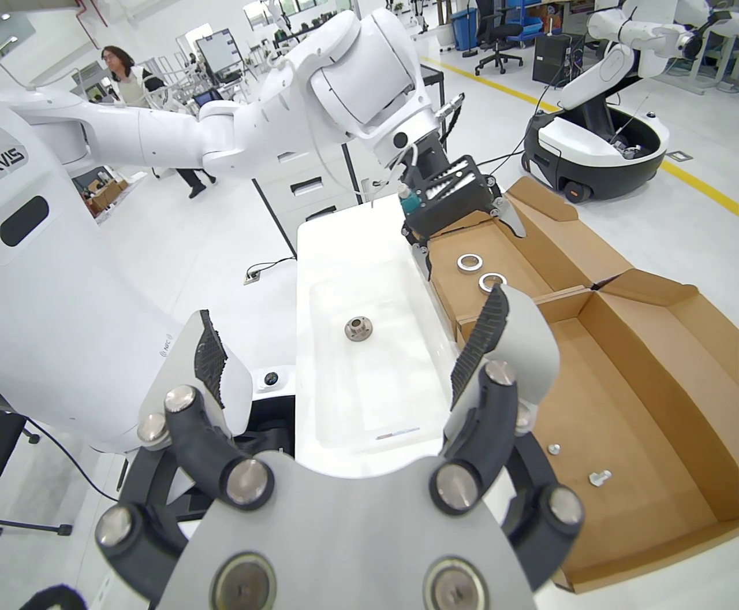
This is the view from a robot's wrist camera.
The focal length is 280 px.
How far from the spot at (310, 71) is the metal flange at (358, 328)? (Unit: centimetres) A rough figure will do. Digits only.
39
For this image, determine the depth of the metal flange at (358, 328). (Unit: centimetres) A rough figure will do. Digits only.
54
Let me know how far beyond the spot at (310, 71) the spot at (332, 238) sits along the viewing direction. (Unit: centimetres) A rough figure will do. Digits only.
51
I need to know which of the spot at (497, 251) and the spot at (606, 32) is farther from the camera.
spot at (606, 32)
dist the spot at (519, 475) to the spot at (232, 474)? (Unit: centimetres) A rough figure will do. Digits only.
7
